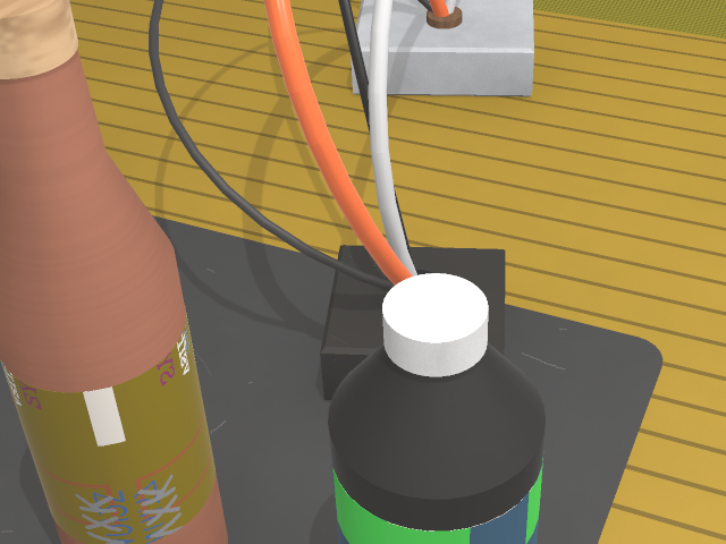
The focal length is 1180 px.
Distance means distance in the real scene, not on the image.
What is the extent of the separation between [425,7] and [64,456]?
1.366 feet

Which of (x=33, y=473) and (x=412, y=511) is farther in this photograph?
(x=33, y=473)

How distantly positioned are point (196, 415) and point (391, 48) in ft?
1.135

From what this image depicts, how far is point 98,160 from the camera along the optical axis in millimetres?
332

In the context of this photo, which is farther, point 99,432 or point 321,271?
point 321,271

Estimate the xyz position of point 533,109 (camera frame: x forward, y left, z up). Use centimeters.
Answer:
(68.4, -9.9, 9.5)

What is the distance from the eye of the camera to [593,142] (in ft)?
2.148

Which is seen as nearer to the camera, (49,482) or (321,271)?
(49,482)

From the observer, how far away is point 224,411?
50.5 cm

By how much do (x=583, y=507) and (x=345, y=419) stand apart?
146 mm

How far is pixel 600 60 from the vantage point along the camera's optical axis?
0.724 metres

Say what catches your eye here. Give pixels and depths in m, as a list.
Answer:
- bottle (437, 428): 0.334 m

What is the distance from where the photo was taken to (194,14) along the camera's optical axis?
0.798 metres

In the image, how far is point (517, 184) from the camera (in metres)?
0.627

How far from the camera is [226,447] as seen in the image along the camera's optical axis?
1.605ft

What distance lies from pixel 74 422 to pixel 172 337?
4.0cm

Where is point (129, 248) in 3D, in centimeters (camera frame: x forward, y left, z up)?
(34.2, 6.8, 0.7)

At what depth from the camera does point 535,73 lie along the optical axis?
71.6cm
